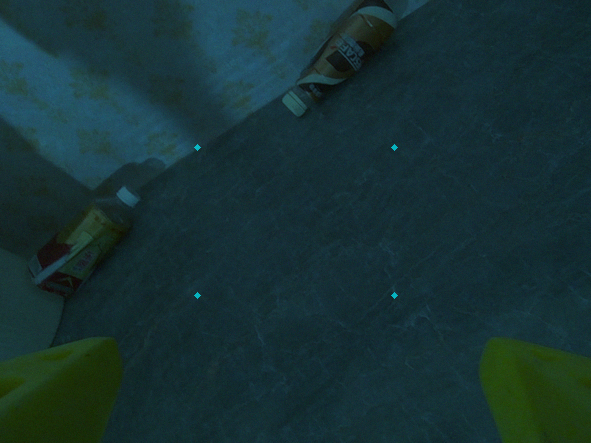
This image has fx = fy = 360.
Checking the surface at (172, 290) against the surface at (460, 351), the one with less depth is the surface at (460, 351).
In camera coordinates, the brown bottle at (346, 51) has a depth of 16.8 inches.
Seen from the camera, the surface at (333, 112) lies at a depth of 17.7 inches.
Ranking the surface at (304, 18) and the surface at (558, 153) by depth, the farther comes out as the surface at (304, 18).
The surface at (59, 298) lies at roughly 21.1 inches from the camera.
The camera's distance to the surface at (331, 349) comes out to 12.1 inches.
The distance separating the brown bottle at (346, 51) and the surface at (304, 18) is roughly 3.1 inches.
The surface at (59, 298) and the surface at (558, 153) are 25.4 inches apart.
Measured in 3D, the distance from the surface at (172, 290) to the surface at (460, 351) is 12.9 inches.
